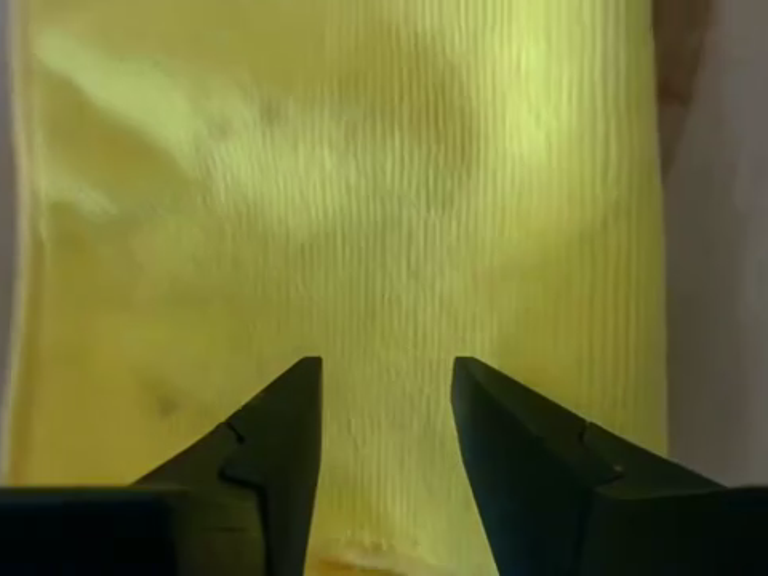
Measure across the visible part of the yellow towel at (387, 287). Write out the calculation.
True size ≈ 15.8 cm
Endpoints: (21, 287), (661, 287)
Apparent size = 661 - 21 = 640 px
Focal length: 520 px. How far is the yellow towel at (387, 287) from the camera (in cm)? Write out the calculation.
Depth = focal length × true size / apparent size = 520 × 15.8 / 640 = 12.8 cm
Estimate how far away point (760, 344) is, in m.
0.118
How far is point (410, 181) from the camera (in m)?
0.124
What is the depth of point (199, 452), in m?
0.065
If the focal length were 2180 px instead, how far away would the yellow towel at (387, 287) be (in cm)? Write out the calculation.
Depth = focal length × true size / apparent size = 2180 × 15.8 / 640 = 53.8 cm
